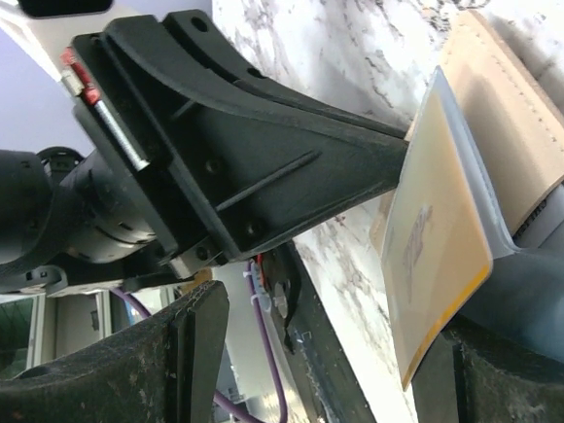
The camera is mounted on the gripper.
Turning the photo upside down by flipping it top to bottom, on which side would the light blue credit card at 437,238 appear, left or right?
right
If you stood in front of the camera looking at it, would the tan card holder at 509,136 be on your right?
no
